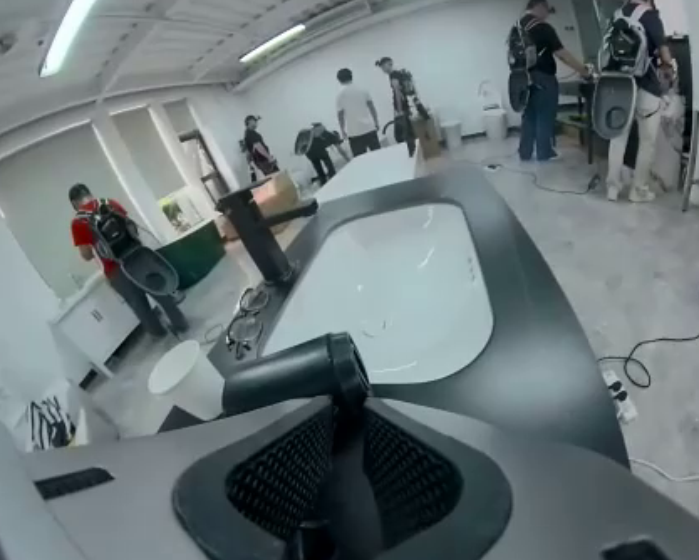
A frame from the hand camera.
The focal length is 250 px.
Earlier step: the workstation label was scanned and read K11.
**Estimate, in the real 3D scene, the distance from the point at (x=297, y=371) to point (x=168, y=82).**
4.79m

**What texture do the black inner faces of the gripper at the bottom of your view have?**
They have a mesh-like texture of many small holes or dimples.

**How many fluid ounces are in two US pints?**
Two US pints equal 32 US fluid ounces.

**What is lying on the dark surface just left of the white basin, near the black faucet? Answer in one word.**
Glasses

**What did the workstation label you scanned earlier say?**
It said K11.

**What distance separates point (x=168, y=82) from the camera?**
2.74m

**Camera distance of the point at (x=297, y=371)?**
0.20m

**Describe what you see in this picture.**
A white basin set in a dark countertop with a black faucet is in front of the camera, in a bright room where several people stand in the background, some wearing backpacks.

